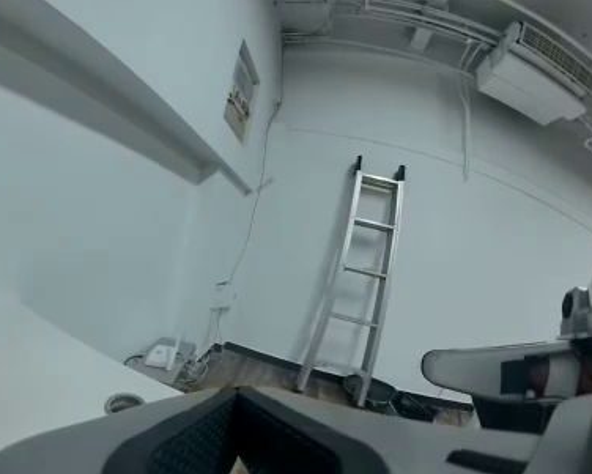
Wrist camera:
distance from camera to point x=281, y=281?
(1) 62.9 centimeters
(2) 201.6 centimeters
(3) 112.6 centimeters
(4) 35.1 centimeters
(2) 201.6 centimeters
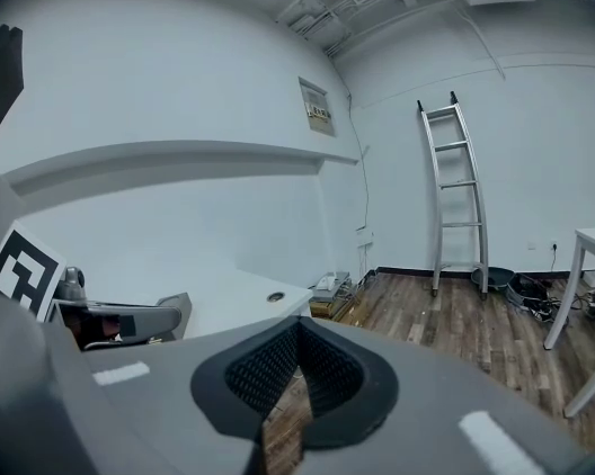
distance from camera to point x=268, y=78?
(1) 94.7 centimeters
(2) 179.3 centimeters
(1) 94.7 centimeters
